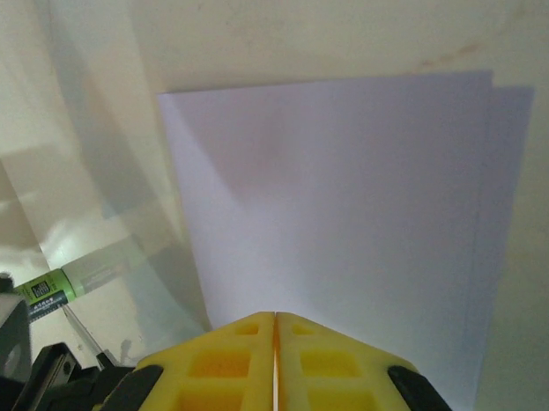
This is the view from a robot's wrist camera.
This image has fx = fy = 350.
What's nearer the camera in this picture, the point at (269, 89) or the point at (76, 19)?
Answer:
the point at (269, 89)
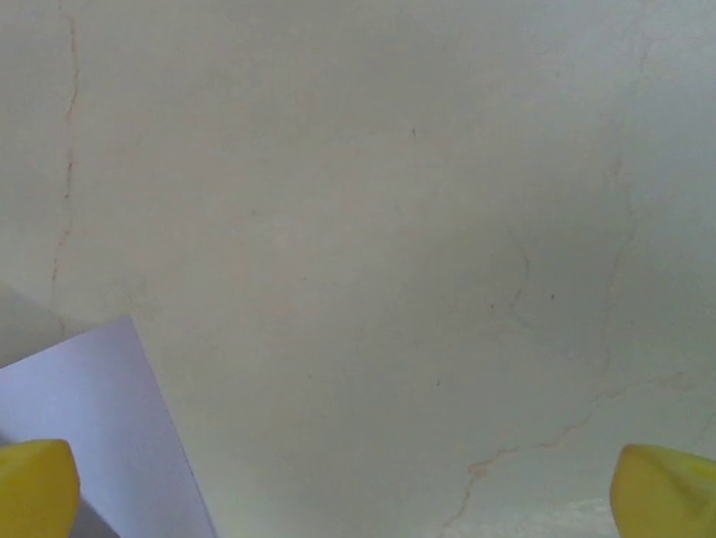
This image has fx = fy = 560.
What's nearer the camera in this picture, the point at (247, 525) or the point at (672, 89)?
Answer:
the point at (672, 89)
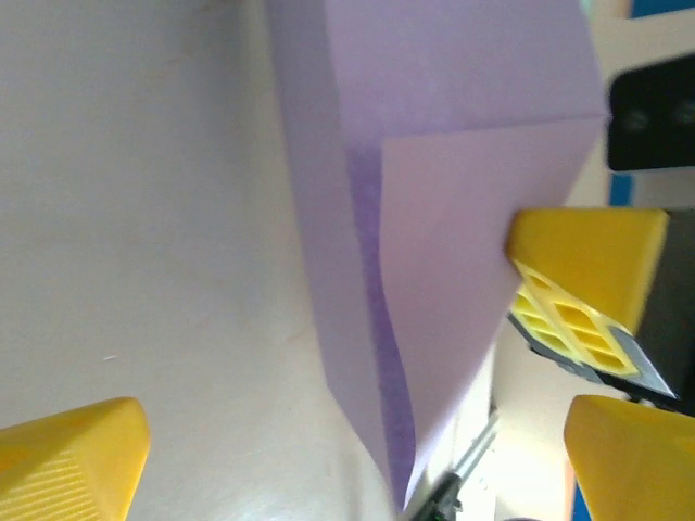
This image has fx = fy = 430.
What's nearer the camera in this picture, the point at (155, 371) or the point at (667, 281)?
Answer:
the point at (667, 281)
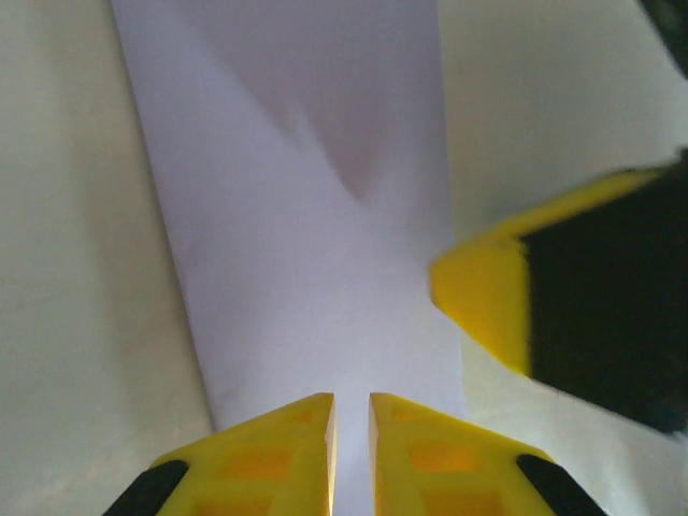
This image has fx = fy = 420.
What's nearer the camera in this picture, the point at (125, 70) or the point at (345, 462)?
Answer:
the point at (125, 70)
